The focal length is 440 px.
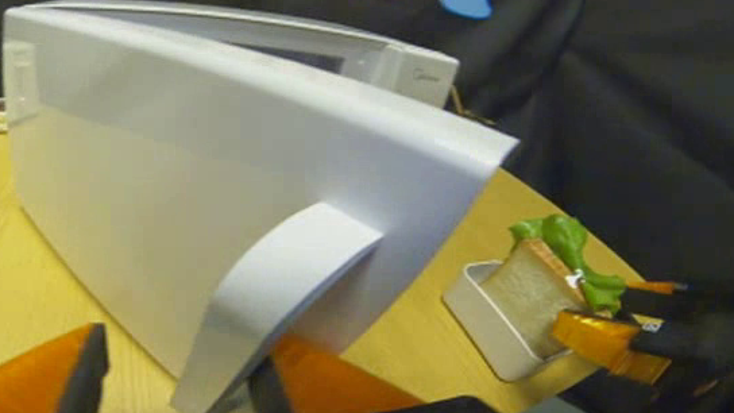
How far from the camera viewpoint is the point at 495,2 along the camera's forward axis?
90.6 centimetres

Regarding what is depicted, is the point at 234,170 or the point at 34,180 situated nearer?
the point at 234,170

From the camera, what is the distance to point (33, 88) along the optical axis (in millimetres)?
189

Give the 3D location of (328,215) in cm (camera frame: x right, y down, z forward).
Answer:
(-1.0, 0.2, 10.8)

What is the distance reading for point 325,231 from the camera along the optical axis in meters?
0.104

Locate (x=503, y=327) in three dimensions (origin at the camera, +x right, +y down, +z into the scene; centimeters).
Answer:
(12.7, 11.3, 34.9)

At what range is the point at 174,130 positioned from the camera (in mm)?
133

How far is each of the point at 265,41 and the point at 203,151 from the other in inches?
10.37

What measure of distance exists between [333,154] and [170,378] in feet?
0.715

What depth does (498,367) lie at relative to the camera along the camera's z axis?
1.154 feet

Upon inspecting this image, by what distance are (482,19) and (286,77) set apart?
0.972 meters

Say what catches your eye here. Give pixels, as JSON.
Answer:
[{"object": "sandwich", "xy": [540, 286]}]

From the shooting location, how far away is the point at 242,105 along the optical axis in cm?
11.4

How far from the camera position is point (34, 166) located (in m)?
0.230

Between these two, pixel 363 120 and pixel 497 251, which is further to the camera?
pixel 497 251

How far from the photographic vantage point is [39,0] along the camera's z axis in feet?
1.558

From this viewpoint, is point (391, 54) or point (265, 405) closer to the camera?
point (265, 405)
